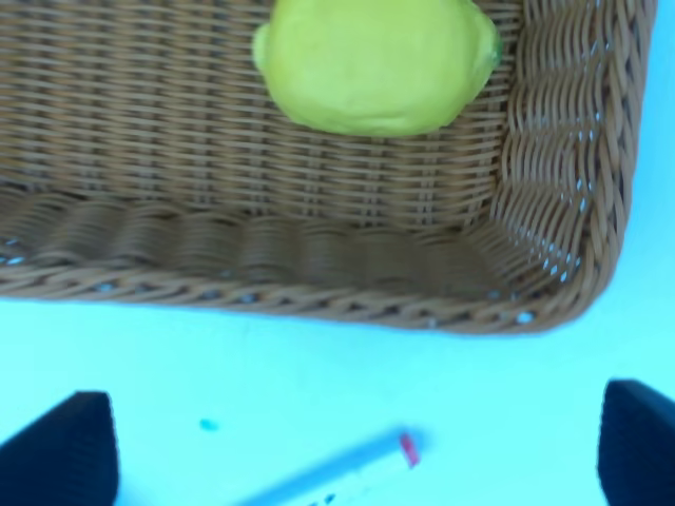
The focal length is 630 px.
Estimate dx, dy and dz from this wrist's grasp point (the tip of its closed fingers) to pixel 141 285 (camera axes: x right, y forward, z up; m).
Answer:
(-0.070, 0.094, 0.022)

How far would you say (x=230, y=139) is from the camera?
0.287m

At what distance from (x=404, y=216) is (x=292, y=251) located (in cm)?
6.4

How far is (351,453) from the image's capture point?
0.322 metres

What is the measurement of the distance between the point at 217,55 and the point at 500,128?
0.130 meters

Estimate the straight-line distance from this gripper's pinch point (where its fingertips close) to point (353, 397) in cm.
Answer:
20.4

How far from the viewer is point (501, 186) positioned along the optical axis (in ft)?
0.938

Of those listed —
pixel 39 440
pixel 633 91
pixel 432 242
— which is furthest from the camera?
pixel 432 242

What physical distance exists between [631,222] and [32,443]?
0.293 m

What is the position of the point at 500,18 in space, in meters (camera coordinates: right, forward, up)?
(0.072, 0.281, 0.105)

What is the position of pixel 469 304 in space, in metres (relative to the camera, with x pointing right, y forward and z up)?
(0.046, 0.220, -0.016)

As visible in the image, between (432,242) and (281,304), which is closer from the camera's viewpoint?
(281,304)

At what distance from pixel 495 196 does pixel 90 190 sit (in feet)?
0.593

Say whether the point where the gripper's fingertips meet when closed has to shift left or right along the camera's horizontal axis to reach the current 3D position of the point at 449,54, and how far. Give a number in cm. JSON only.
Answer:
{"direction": "right", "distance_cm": 3.5}

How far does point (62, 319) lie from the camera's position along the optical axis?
30.6 centimetres

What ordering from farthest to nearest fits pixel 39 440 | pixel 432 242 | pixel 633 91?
pixel 432 242 → pixel 633 91 → pixel 39 440

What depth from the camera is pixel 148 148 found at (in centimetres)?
28.5

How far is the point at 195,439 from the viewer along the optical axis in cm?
31.8

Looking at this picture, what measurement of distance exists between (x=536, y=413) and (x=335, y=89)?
199 millimetres

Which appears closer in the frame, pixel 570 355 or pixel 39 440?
pixel 39 440

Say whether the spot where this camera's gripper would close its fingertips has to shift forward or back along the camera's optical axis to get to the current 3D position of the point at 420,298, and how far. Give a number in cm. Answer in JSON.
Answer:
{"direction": "forward", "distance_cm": 10.0}

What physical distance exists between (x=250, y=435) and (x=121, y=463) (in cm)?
6.4

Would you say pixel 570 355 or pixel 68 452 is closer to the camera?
pixel 68 452

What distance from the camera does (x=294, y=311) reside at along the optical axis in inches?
8.58

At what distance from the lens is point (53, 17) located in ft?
0.902

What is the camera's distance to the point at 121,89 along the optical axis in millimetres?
283

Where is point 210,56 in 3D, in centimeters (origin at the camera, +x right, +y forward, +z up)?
(-5.6, 28.1, 8.9)
